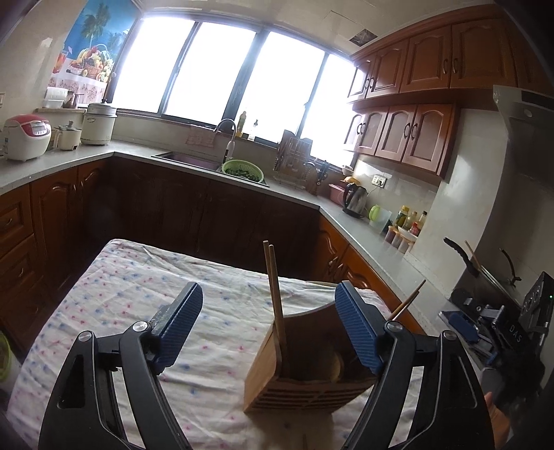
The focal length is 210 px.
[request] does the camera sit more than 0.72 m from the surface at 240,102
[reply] Yes
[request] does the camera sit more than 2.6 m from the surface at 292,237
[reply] No
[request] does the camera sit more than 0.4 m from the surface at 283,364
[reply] No
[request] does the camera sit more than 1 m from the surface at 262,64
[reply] Yes
